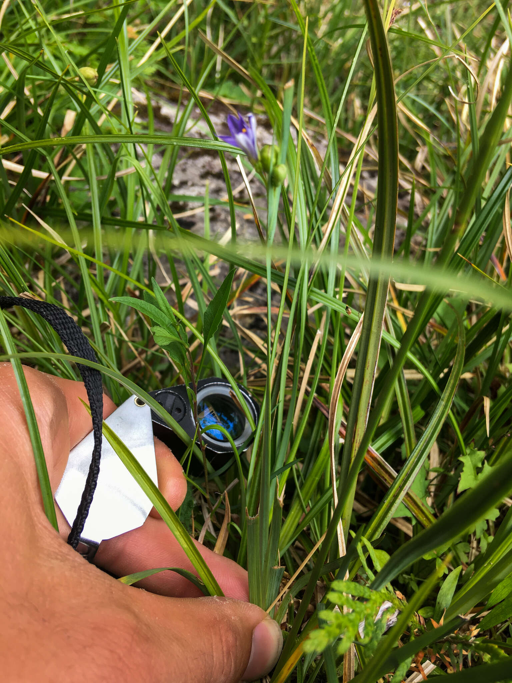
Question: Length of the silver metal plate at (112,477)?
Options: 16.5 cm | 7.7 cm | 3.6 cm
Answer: 3.6 cm

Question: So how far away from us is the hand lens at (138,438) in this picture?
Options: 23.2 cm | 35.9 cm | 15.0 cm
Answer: 15.0 cm

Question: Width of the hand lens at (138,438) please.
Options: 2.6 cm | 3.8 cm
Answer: 2.6 cm

